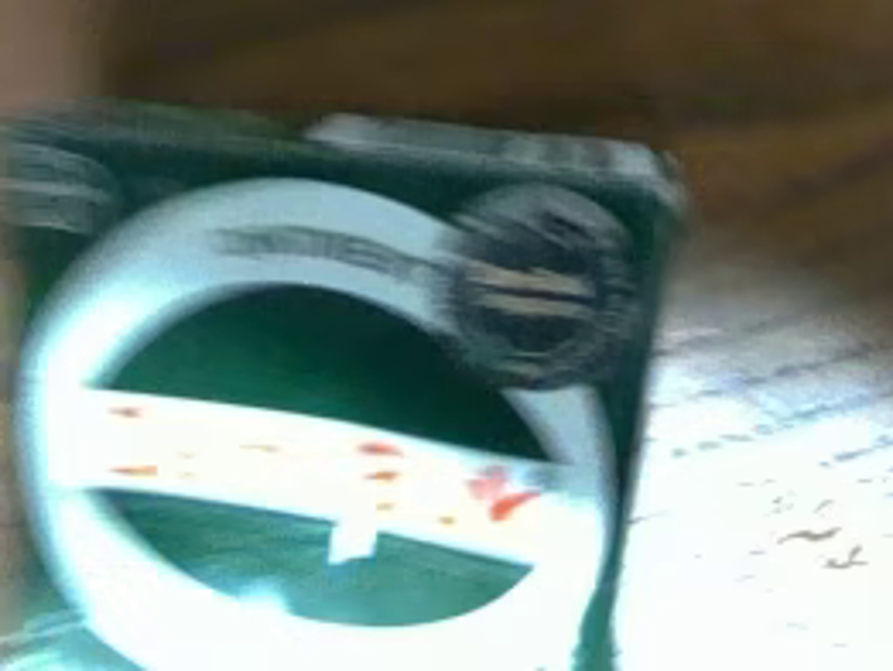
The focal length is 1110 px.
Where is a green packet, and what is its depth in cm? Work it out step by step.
Position in the image: (337, 299)
Opposite edges: (13, 398), (635, 467)
Apparent size = sqrt((635 - 13)^2 + (467 - 398)^2) = 626 px
True size: about 6.0 cm
Distance = focal length * true size / apparent size = 1110 * 6.0 / 626 = 10.6 cm
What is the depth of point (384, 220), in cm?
9.8
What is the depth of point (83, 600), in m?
0.11
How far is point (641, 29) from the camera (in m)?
0.11
